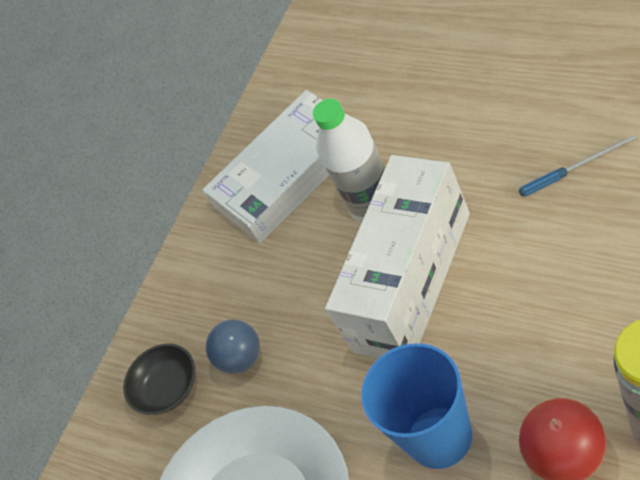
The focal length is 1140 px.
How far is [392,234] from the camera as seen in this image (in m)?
1.114

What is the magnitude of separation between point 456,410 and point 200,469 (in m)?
0.294

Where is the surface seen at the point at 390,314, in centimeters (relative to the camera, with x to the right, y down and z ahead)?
(6.6, 7.0, 107.0)

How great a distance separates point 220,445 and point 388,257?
255 millimetres

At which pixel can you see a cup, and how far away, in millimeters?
[418,403], 1084 millimeters

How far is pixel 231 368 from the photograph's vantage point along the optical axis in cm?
116.3

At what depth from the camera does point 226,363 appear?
45.64 inches

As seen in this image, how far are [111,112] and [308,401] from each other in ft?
5.644

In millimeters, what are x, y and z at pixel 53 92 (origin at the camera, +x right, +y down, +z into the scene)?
(-663, -367, 2844)

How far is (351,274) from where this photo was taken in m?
1.104

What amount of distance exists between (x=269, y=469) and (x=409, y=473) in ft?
0.464

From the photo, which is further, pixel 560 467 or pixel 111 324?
pixel 111 324

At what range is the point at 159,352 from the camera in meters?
1.226

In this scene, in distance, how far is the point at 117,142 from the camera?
2669mm

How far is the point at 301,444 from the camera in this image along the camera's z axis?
111.4 cm

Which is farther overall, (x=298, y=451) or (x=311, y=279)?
(x=311, y=279)

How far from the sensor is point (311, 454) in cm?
110.4

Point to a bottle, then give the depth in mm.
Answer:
(348, 156), 1154 mm
